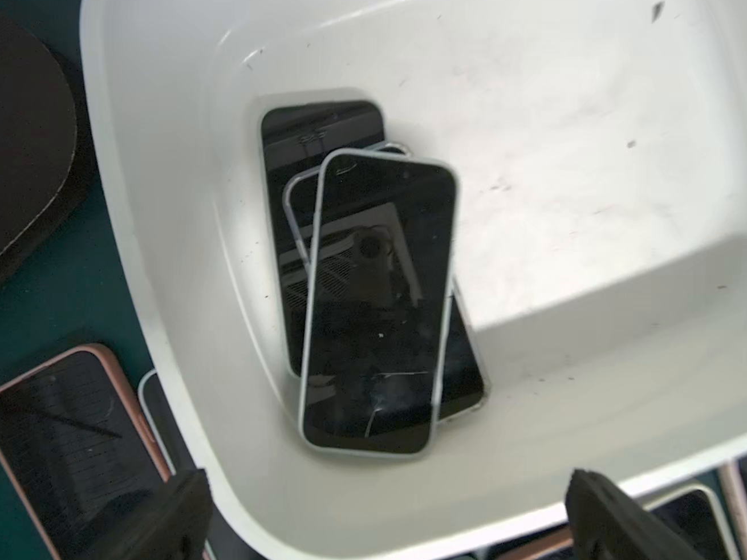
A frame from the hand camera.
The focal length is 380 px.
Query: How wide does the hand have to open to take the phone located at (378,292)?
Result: 7.1 cm.
